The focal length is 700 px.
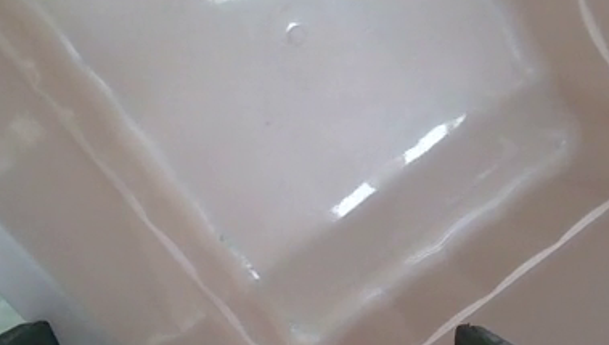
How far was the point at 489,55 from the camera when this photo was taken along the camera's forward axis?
311 millimetres

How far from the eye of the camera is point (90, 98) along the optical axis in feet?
0.901

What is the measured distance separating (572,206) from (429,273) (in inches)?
2.74

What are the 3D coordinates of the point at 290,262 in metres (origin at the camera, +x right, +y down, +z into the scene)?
(-0.007, 0.040, 0.308)

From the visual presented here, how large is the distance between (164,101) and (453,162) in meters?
0.131

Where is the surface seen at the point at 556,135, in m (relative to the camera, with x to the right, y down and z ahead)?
(0.116, -0.017, 0.325)

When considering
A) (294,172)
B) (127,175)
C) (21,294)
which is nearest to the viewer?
(21,294)

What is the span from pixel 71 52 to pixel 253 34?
0.235ft

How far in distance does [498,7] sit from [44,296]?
23.8 centimetres

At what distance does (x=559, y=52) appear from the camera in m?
0.303

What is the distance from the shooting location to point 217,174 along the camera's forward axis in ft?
0.957

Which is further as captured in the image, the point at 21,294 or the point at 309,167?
the point at 309,167

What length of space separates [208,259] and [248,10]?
10.3 cm

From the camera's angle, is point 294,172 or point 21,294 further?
point 294,172

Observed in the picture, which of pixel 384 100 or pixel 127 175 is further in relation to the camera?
pixel 384 100

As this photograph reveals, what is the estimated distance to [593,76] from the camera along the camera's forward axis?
0.293 m

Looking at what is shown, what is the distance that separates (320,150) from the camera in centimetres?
30.0

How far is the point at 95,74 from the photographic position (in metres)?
0.274

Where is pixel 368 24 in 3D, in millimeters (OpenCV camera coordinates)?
(26, -61, 295)

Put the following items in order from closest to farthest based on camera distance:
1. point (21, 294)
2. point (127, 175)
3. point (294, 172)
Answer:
point (21, 294) → point (127, 175) → point (294, 172)

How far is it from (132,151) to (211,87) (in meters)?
0.041

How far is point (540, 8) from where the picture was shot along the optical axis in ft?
0.970

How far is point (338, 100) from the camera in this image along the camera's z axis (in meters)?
0.298
